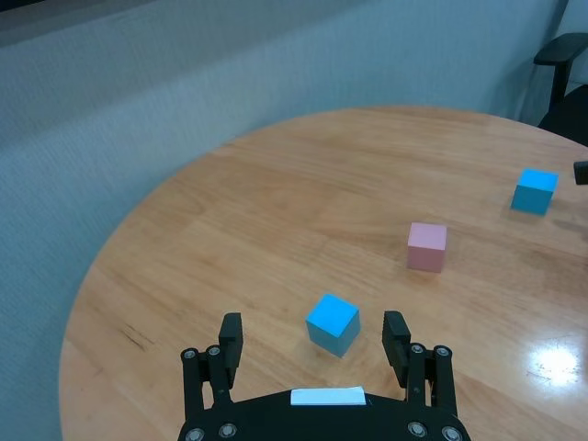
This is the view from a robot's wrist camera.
The estimated depth of the dark chair seat located at [566, 119] from the camera is 1.011 m.
Measured across, the blue block located at [333, 326] comes to 0.040 m.
The blue block located at [333, 326] and the pink block located at [427, 238] are 0.117 m apart.
The range from the camera to the blue block located at [333, 326] is 0.264 m.
